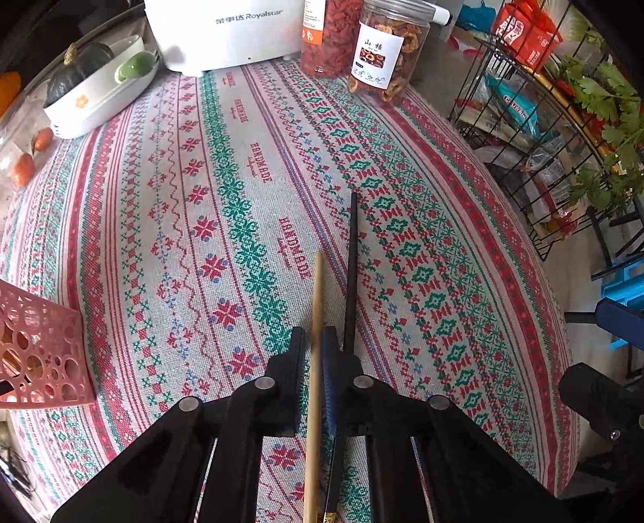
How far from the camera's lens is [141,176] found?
0.506 feet

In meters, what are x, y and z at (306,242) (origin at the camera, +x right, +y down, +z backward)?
(-0.005, -0.017, -0.146)

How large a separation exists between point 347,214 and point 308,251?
0.036 m

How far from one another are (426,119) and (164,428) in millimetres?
293

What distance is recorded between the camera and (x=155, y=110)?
17.9 centimetres

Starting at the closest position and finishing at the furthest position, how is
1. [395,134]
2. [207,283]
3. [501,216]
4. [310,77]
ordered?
[207,283]
[501,216]
[395,134]
[310,77]

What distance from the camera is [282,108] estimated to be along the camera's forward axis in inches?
7.21

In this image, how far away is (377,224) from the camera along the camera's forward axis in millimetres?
153

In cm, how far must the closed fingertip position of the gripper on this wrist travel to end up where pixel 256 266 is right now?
5.1

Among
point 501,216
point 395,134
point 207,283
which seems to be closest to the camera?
point 207,283

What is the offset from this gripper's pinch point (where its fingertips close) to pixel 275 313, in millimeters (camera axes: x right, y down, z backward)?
(-21, -12, -1)

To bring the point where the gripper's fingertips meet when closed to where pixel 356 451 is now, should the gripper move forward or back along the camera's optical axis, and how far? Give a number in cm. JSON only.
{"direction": "back", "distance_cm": 2.2}

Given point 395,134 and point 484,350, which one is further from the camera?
point 395,134

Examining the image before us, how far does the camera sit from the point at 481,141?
296 mm

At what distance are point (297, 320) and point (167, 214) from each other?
0.373 feet

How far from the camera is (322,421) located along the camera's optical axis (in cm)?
11.3

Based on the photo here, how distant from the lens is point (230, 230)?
14.6cm

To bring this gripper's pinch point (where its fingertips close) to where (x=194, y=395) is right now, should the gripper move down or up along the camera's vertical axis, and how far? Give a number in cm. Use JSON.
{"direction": "down", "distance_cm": 3.4}

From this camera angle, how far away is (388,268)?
14.4 centimetres

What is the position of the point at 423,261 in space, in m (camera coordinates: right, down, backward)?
(0.069, -0.006, -0.147)

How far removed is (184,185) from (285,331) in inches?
4.96

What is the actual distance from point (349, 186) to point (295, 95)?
0.120 m

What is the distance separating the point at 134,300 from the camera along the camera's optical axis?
12.6cm

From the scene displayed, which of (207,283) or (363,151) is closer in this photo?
(207,283)

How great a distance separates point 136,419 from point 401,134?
0.966ft

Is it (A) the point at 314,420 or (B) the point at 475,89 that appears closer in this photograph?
(A) the point at 314,420

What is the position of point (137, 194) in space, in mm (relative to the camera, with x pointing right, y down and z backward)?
(-137, -59, -149)
